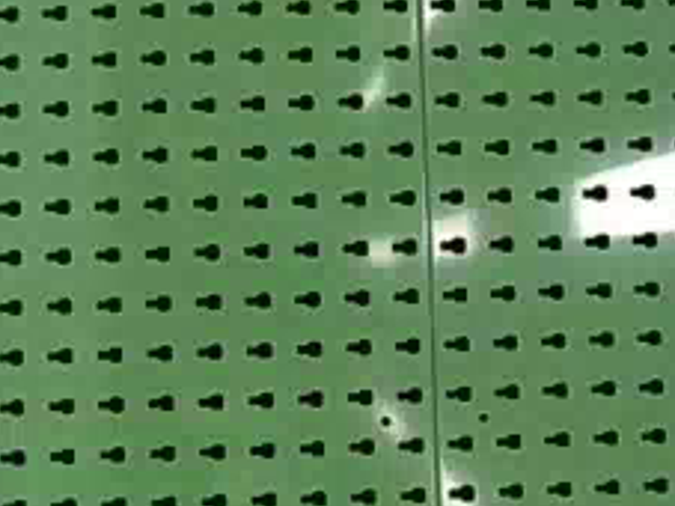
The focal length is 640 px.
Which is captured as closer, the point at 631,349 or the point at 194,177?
the point at 194,177

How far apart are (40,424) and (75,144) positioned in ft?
0.876

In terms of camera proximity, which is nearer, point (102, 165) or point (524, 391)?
point (102, 165)

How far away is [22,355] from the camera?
22.42 inches

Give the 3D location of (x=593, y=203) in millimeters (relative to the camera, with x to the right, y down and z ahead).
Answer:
(244, -47, 667)

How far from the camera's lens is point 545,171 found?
2.169 ft

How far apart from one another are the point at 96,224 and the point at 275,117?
7.91 inches

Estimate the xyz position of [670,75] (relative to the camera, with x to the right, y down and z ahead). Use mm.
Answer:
(324, -175, 690)

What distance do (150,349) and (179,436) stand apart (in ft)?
0.278

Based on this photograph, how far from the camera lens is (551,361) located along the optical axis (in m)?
0.648

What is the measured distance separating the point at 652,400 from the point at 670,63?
1.084 feet

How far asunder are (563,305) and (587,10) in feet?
0.961

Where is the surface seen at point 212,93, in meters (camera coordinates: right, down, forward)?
(-0.122, -0.154, 0.614)

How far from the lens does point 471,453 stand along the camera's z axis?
627 mm

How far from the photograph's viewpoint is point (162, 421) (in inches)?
22.81

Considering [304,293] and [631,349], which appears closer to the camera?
[304,293]

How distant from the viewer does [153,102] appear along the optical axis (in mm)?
608

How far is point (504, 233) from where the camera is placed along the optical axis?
25.59 inches

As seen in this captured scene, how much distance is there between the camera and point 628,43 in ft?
2.247

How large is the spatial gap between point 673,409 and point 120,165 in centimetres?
58.1

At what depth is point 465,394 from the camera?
0.639m
